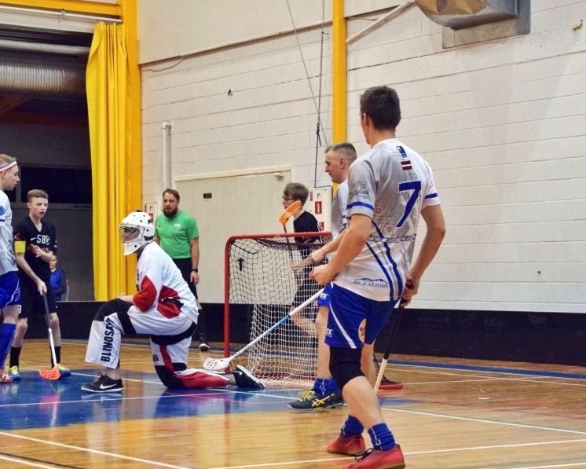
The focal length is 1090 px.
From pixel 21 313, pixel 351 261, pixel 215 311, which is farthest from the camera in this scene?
pixel 215 311

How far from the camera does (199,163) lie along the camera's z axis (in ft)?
44.0

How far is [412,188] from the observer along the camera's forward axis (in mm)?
4421

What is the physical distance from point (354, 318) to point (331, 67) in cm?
758

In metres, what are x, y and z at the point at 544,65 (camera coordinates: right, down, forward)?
(2.17, -1.46, 9.56)

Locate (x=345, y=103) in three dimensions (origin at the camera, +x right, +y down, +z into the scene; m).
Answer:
(0.55, -1.37, 11.51)

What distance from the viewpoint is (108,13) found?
14059mm

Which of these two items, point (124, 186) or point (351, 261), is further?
point (124, 186)

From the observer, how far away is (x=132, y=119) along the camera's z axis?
14.2 metres

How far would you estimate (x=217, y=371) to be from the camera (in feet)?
27.6

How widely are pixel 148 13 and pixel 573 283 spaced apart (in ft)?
23.3

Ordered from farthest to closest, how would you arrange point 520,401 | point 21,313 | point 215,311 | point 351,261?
point 215,311
point 21,313
point 520,401
point 351,261

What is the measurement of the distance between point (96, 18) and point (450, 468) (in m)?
10.7

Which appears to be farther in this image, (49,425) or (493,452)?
(49,425)

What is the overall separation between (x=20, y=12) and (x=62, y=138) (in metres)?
5.31

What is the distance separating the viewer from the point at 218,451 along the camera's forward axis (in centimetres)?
485

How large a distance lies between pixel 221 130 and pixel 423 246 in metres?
8.84

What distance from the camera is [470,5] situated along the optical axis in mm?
9606

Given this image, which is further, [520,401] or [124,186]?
[124,186]

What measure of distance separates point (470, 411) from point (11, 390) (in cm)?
315

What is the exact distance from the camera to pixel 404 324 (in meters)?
10.9

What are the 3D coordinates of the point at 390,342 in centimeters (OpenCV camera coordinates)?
(46, 51, 513)

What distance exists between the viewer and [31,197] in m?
8.45
